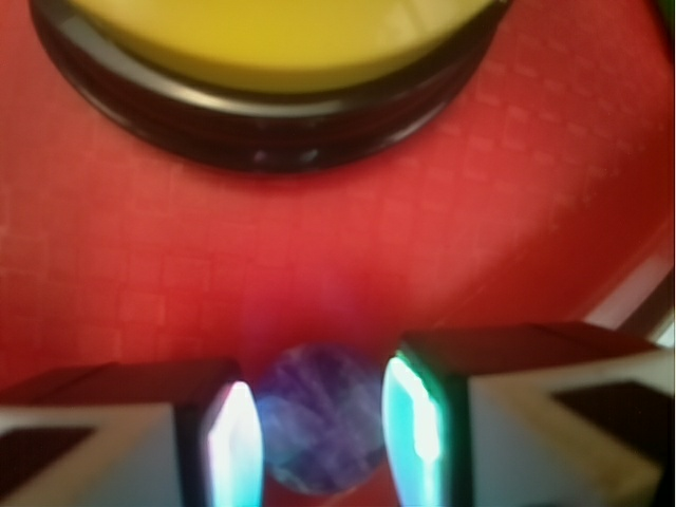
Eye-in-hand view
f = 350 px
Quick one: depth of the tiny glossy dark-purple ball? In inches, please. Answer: 2.2
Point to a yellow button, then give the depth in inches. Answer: x=276, y=43, 1.6 inches
